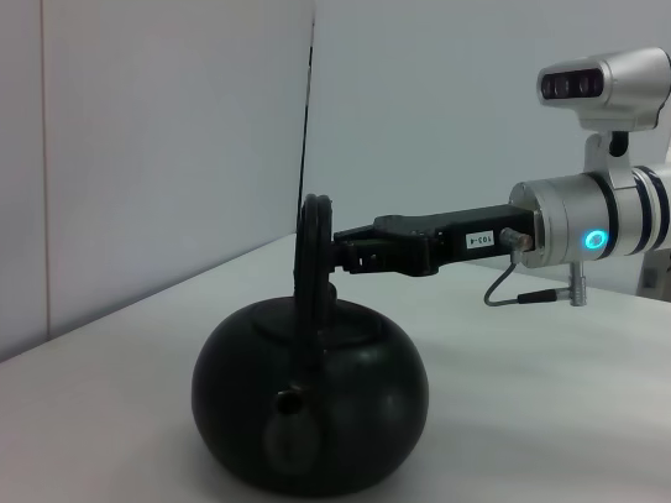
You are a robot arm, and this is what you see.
Which one is more in the foreground, the handle at (314,244) or the point at (242,173)?
1: the handle at (314,244)
2: the point at (242,173)
Answer:
1
Which one is more in the foreground, the point at (35,31) or the teapot at (310,397)?
1: the teapot at (310,397)
2: the point at (35,31)
Answer:
1
Which one is more in the foreground, the point at (244,155) or the point at (323,325)?
1: the point at (244,155)
2: the point at (323,325)
Answer:
2
Which one is more in the foreground, the point at (514,97) or the point at (171,224)?
1: the point at (171,224)
2: the point at (514,97)
Answer:
1
How far apart are the teapot at (310,397) and the point at (627,320) in real space, point to point?
1: 45.9 cm
2: 22.3 cm
3: 32.0 cm
Answer:
1
